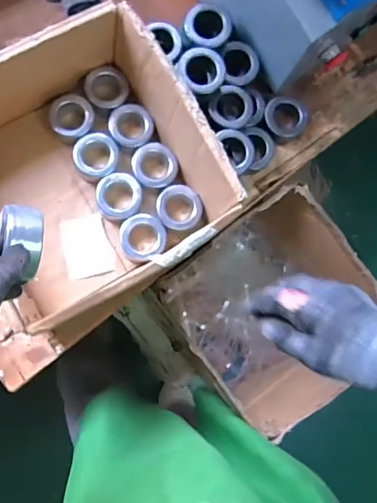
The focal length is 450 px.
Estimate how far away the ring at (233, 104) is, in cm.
67.4
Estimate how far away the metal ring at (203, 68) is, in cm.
63.7
